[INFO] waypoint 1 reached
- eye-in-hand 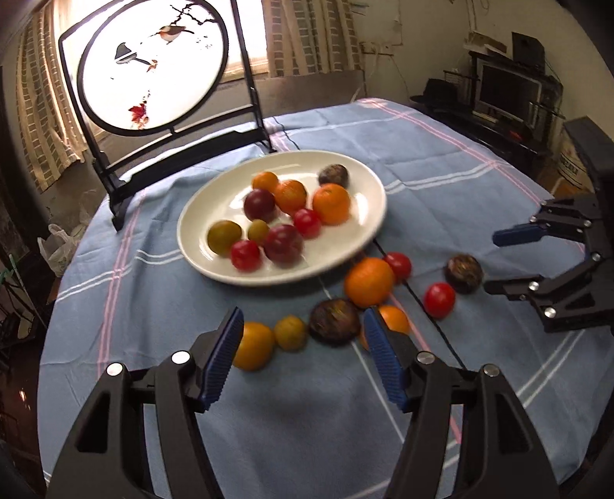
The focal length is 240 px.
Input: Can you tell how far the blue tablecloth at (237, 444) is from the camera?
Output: 12.7cm.
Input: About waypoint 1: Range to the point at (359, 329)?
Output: 17.8cm.
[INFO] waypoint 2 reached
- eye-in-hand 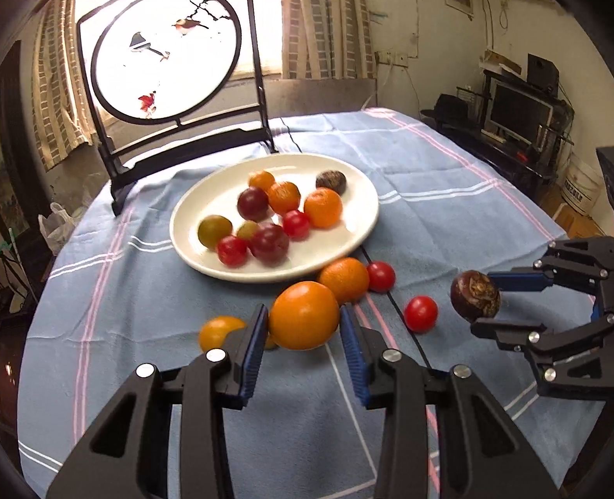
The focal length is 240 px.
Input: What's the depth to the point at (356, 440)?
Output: 12.3cm.
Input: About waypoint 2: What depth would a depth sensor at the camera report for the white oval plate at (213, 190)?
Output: 33.2cm.
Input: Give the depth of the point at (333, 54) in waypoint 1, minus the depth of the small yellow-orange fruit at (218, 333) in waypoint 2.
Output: 59.7cm.
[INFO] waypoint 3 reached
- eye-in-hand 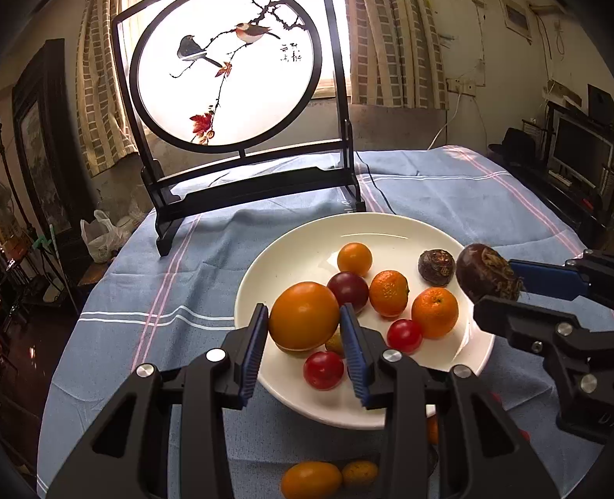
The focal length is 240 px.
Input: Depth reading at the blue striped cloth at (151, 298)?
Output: 27.3cm.
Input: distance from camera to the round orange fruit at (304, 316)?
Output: 10.9cm.
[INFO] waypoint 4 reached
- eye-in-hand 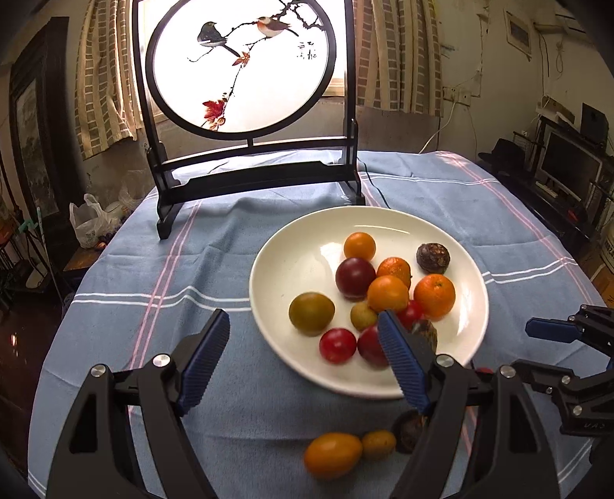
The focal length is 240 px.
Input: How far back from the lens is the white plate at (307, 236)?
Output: 30.7cm.
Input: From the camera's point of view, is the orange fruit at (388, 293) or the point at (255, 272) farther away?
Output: The point at (255, 272).
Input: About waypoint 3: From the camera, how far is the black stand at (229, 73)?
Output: 27.0cm.
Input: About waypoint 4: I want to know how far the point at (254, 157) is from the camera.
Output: 58.1cm.
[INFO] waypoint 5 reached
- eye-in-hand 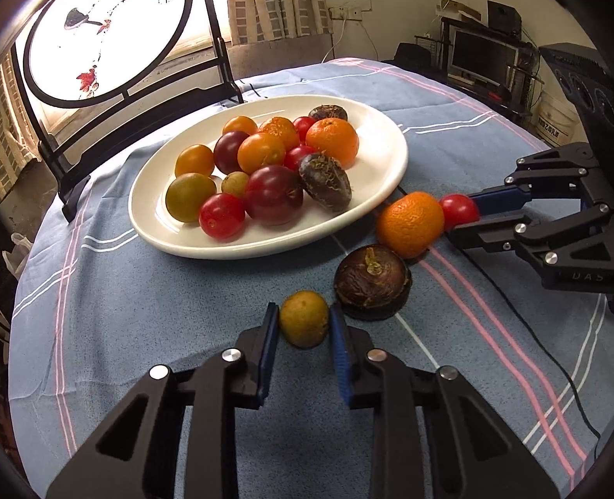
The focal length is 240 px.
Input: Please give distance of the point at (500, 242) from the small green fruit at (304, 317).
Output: 11.5cm.
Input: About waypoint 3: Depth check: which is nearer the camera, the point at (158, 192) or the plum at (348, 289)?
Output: The plum at (348, 289).
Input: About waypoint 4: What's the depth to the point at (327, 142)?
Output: 37.3cm.
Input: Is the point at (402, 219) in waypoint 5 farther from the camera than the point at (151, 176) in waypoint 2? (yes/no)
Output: No.
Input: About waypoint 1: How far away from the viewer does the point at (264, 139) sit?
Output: 44.1cm.
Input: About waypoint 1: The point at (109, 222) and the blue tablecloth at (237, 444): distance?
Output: 48.0cm.
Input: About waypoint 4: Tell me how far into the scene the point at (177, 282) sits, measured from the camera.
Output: 26.9cm.
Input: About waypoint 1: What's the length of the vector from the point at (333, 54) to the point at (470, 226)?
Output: 94.8cm.
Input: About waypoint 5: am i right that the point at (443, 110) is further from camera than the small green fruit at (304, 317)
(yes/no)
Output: Yes.
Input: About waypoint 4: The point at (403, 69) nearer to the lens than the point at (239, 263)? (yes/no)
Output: No.
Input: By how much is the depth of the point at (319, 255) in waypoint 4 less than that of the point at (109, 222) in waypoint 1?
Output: 7.4cm.
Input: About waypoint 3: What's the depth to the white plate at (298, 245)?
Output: 29.3cm.
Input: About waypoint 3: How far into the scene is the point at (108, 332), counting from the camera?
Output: 22.5cm.
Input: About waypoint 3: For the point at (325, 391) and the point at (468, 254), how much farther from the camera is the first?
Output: 6.6cm.
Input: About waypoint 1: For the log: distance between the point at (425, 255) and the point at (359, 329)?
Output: 11.2cm.
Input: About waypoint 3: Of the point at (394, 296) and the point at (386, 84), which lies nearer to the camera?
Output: The point at (394, 296).
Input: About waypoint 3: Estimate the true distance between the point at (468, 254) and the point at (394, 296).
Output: 10.3cm.
